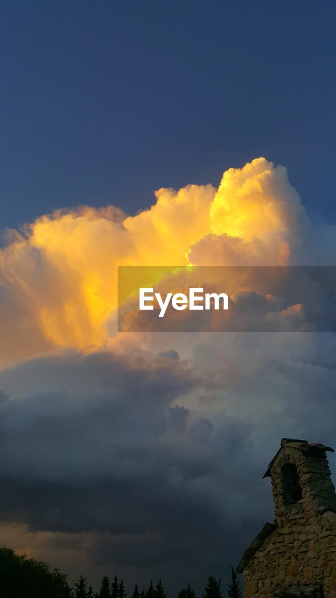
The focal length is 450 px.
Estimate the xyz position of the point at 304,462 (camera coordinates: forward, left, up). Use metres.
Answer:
(16.62, -5.03, -5.99)

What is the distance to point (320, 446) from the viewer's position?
1689 cm

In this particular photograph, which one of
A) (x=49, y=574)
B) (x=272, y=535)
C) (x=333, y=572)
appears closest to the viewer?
(x=333, y=572)

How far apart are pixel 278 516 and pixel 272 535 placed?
761 millimetres

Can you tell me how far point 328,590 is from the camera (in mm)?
14477

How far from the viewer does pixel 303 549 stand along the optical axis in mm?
15664

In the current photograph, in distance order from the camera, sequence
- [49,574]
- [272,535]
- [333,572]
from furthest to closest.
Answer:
1. [49,574]
2. [272,535]
3. [333,572]

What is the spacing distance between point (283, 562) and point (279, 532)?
37.9 inches

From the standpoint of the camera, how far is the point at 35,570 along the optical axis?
5009 centimetres

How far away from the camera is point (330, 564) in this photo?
14.6 meters

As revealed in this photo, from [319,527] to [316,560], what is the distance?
106 centimetres

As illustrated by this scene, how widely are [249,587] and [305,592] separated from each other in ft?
10.9

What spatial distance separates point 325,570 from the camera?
1465 cm

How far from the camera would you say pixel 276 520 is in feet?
55.8

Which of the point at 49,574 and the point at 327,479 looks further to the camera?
the point at 49,574

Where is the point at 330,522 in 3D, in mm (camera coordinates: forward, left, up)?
(14867, -5341, -7318)

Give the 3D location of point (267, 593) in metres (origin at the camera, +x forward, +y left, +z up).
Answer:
(16.66, -3.67, -10.81)

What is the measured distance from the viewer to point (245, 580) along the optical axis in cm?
1778

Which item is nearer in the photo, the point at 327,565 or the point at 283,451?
the point at 327,565

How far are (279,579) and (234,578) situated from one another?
70718mm

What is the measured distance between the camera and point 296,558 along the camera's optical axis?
15914 mm

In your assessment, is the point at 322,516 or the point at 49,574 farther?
the point at 49,574

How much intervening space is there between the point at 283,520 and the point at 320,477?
6.95 ft
